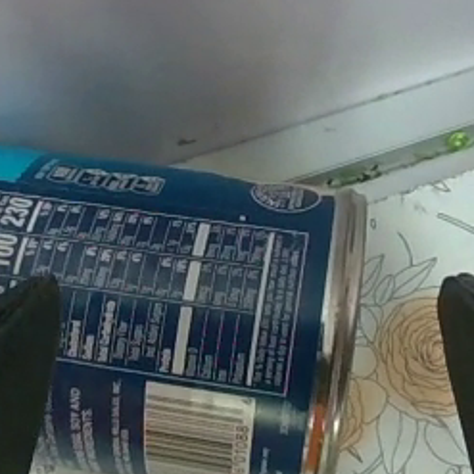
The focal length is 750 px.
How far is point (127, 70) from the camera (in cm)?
20.6
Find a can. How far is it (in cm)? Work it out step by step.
Location: (212, 284)
Edge pixels: (88, 469), (132, 163)
Apparent size = sqrt((132 - 88)**2 + (469 - 163)**2) = 309 px
Physical size ~ 7.5 cm
Depth = focal length * physical size / apparent size = 750 * 7.5 / 309 = 18.2 cm
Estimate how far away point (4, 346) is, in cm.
11.6
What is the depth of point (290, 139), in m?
0.284
